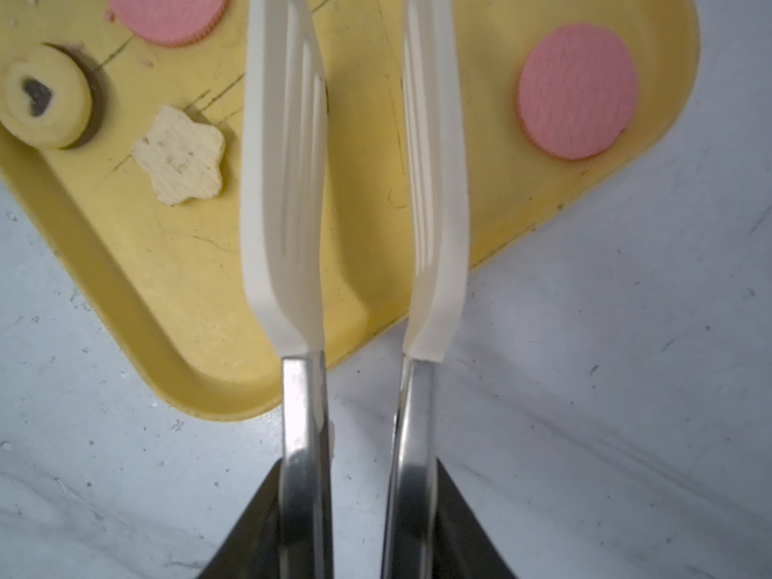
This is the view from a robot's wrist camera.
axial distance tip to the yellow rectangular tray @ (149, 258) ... 0.051 metres
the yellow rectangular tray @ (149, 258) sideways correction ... 0.079 metres to the left
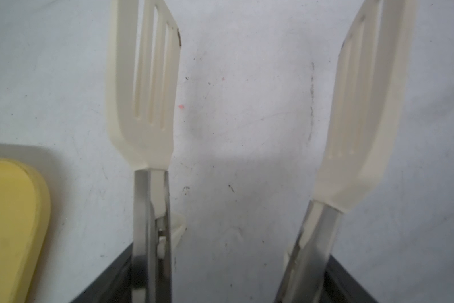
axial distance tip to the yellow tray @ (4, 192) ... 0.028 metres
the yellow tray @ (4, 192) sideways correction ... 0.140 metres to the left
